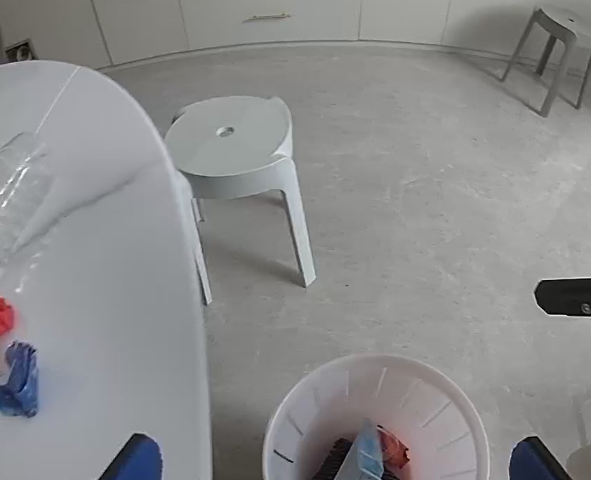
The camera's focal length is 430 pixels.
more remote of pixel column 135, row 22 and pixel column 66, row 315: Pixel column 135, row 22.
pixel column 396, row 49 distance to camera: 1.90 meters.
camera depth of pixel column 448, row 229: 1.24 meters.
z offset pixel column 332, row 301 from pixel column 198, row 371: 0.85 meters.
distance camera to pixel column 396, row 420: 0.57 meters.
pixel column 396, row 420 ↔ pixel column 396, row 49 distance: 1.81 meters.
